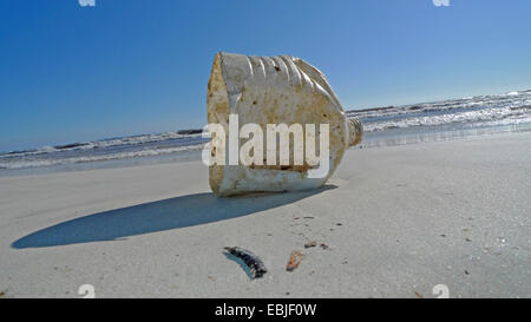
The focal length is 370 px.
Compute the depth of the weathered plastic container @ column 274, row 106 in camera coordinates. I need it in centimetres. Answer in JSON.
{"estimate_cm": 44.9}
What's the distance from my viewpoint to the piece of driftwood @ column 249, row 261? I need it in centimetres. Answer in JSON.
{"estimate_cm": 28.4}
